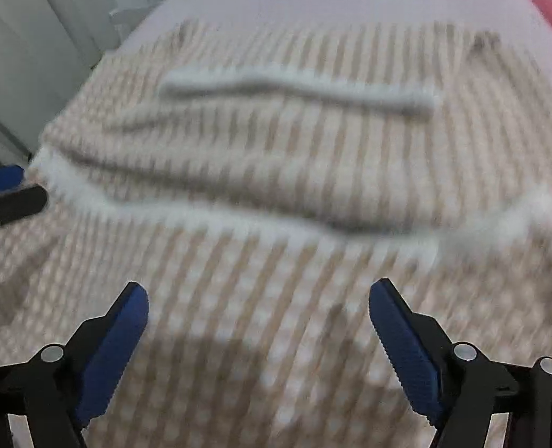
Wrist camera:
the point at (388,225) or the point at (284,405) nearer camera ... the point at (284,405)
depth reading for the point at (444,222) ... 0.139 metres
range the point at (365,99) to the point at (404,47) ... 0.063 metres
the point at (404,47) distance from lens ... 0.198 metres
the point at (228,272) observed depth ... 0.149 metres
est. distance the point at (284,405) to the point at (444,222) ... 0.107 metres
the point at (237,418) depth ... 0.120 metres
